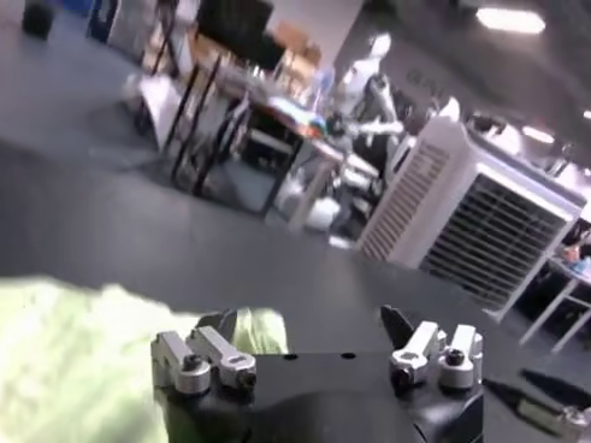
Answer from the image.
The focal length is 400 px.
Relative to the camera, the blurred green mass located at (x=18, y=360) sits at a depth of 248 millimeters.
Measured from the camera, point (x=527, y=401) is 275 millimeters away.
Along the camera's viewing axis, point (x=425, y=74) is 6244 millimeters out.
Looking through the camera, point (x=372, y=338) is about 506 millimeters away.
The 3D distance between the blurred green mass located at (x=18, y=360) and point (x=372, y=338) comes to 382 millimeters.
